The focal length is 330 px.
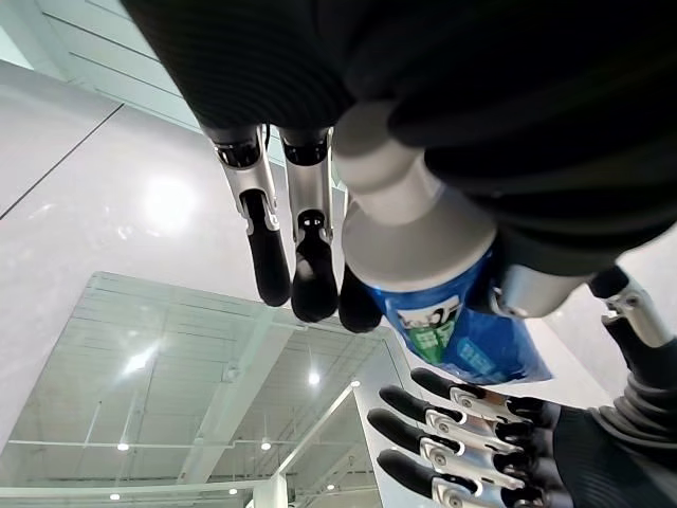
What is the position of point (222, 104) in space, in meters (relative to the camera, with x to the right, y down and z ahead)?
(-0.028, -0.039, 0.076)

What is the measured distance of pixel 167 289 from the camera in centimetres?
82.0

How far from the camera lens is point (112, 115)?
0.959m

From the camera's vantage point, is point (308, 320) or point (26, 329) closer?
point (308, 320)

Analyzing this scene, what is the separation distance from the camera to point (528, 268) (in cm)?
8.2

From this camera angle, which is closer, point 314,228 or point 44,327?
point 314,228

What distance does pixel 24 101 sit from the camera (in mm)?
888

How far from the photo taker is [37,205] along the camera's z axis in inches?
30.09

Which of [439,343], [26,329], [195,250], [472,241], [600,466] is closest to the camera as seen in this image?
[472,241]

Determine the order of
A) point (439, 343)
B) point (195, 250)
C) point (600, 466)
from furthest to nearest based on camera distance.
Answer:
point (195, 250) → point (600, 466) → point (439, 343)

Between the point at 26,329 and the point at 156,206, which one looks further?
the point at 156,206

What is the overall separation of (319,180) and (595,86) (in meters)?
0.102

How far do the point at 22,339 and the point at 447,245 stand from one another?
2.688 feet

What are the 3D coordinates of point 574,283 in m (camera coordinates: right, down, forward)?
(0.059, 0.002, 0.085)

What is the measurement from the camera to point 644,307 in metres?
0.172

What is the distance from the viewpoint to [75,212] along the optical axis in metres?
0.801

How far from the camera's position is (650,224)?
0.193 feet

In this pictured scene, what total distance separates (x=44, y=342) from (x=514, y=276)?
0.836m

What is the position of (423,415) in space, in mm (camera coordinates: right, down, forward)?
(52, 94, 219)

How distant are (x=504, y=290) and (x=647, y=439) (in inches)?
5.63

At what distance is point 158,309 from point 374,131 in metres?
0.887

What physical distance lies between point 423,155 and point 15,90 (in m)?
1.326

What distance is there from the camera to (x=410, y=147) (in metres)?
0.062
